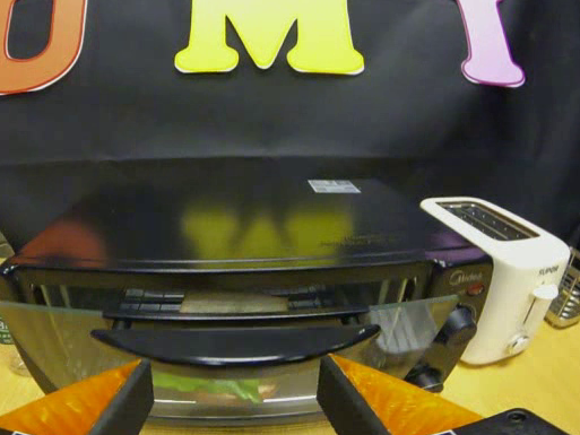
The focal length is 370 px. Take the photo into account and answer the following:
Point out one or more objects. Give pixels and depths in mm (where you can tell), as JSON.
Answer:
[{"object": "white toaster", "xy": [502, 272], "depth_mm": 286}, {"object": "wire holder", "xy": [578, 295]}, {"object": "curved black handle", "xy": [233, 344], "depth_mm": 151}, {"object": "black electric oven", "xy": [244, 232], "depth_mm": 238}]

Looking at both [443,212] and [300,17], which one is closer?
[443,212]

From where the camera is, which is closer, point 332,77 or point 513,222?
point 513,222

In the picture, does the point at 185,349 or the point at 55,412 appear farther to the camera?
the point at 185,349

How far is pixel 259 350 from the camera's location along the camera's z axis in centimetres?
14.8

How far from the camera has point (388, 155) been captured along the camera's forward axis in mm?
641

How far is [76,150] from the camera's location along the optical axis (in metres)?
0.543

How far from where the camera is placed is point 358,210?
0.965ft

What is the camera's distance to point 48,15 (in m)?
0.449

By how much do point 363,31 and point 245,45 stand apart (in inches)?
8.78

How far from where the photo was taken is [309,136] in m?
0.616

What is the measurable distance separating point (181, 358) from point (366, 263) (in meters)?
0.114

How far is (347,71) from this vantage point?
598 mm

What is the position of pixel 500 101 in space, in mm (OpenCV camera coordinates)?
(451, -268, 630)

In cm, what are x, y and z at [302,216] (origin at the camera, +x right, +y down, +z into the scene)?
(1.0, -0.1, 27.5)

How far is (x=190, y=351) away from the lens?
0.467 ft

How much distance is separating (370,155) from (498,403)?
50.0cm
